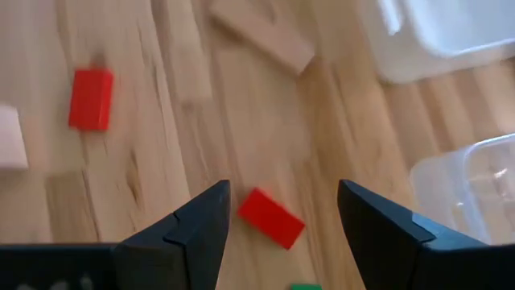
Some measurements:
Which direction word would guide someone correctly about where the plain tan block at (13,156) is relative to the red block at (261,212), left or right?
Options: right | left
left
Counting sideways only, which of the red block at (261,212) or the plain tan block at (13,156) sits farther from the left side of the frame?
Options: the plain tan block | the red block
the red block
